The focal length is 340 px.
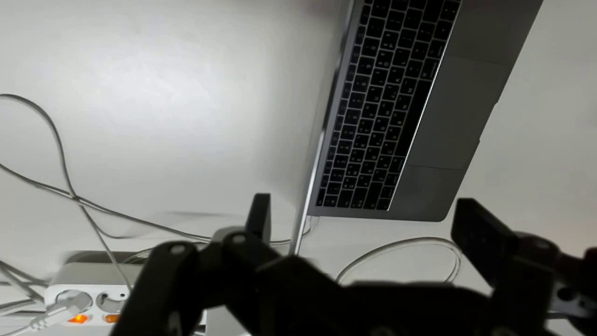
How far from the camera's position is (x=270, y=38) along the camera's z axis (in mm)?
348

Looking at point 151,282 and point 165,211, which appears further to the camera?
point 165,211

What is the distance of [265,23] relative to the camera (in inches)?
13.43

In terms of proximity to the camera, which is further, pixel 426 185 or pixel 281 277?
pixel 426 185

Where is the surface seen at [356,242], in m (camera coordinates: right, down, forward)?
(0.081, 0.107, 0.499)

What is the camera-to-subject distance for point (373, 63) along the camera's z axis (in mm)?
370

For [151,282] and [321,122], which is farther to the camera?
[321,122]

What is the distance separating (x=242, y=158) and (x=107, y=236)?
0.197 m

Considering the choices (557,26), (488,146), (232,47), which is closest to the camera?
(232,47)

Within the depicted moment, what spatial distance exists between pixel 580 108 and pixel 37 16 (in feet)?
2.043

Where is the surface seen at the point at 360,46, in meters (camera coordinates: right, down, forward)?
(0.063, -0.129, 0.360)

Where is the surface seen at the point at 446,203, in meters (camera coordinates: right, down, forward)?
(0.207, 0.048, 0.487)

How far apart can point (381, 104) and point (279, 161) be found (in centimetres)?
13.7

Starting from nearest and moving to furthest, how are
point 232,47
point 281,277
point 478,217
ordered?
point 281,277
point 478,217
point 232,47

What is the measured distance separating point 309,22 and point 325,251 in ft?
1.013

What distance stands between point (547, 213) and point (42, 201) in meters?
0.695

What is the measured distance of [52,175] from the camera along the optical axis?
38.0 centimetres

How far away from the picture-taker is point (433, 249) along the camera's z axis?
533 millimetres

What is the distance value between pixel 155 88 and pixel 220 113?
0.228 feet

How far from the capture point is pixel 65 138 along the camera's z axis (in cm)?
36.3

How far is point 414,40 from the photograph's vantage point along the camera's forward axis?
1.201ft

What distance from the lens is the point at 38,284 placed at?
1.436ft

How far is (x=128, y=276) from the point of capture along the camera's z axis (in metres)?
0.411
